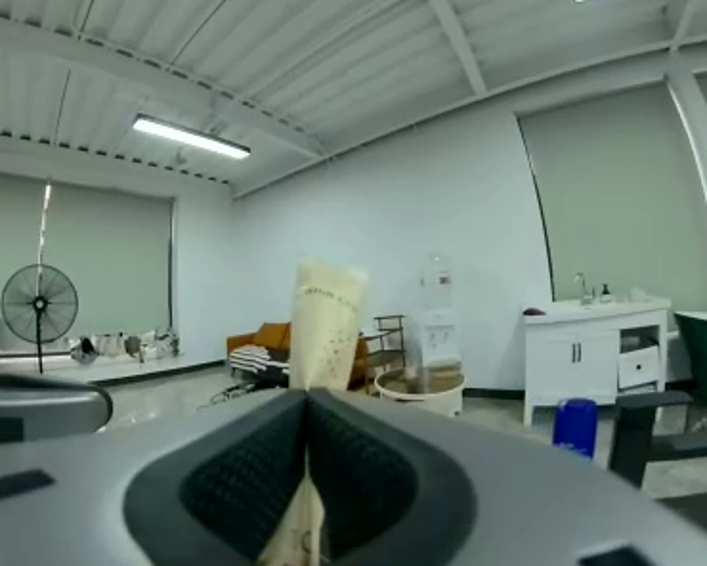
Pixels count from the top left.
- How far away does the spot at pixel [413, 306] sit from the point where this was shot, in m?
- 3.06 metres
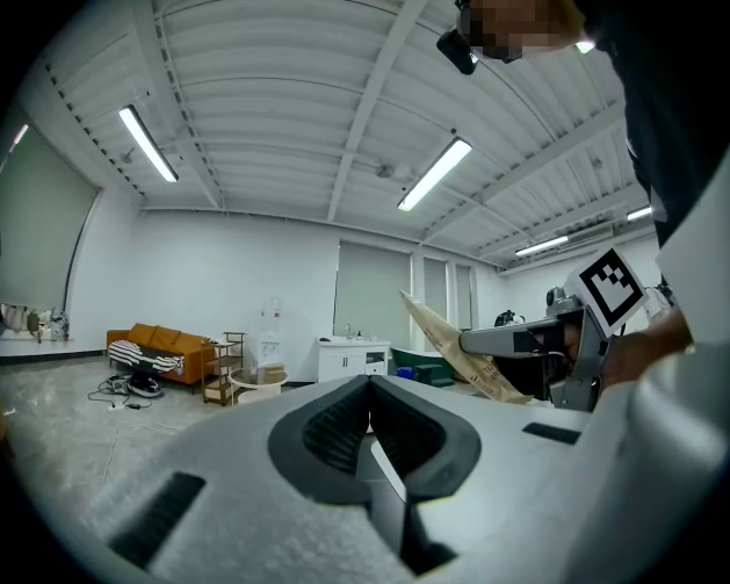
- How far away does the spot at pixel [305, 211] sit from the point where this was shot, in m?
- 2.82 metres
